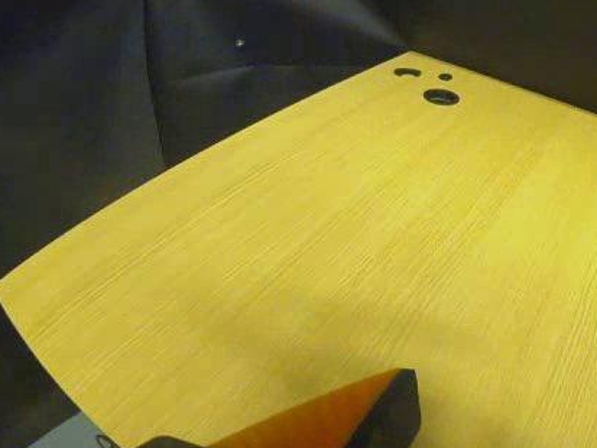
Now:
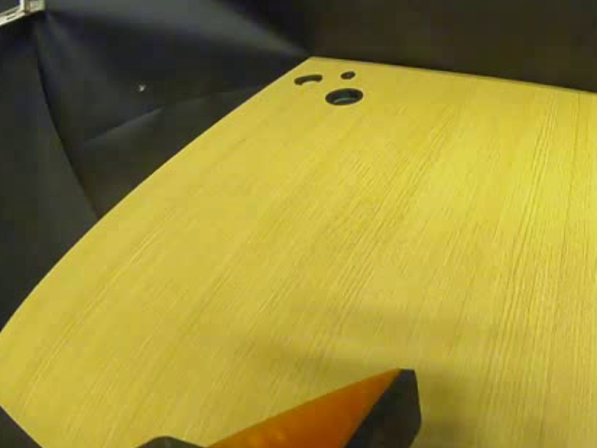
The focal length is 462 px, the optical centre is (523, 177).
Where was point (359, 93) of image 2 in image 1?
[455, 96]
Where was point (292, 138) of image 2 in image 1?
[388, 125]
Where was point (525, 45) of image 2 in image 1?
out of view
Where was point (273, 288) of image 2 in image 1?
[355, 267]
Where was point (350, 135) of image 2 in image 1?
[445, 135]
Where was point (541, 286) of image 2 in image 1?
out of view
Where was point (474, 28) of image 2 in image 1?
[581, 59]
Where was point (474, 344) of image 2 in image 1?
[540, 353]
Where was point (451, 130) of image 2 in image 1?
[540, 151]
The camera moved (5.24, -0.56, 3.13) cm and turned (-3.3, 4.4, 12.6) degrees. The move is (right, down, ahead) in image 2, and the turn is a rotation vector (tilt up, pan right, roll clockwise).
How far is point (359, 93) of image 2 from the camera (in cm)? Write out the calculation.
In image 1: (455, 96)
Lens distortion: too large to triangulate
Estimated depth ≈ 62.3 cm
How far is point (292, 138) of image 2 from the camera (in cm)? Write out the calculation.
In image 1: (388, 125)
Lens distortion: too large to triangulate
Estimated depth ≈ 51.7 cm
